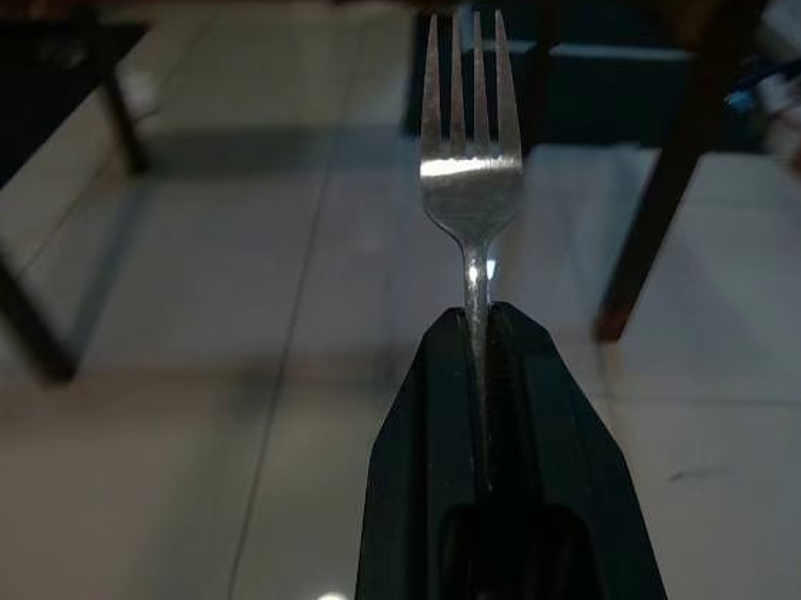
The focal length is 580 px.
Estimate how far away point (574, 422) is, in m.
0.075
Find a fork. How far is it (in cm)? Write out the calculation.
Pixel: (470, 179)
Opposite edges: (424, 208), (516, 208)
Apparent span = 516 − 424 = 92 px
Actual span ≈ 1.9 cm
Distance from the camera = focal length × actual span ÷ apparent span = 580 × 1.9 ÷ 92 = 12.0 cm
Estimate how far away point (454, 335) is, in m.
0.094
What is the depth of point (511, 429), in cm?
7.9
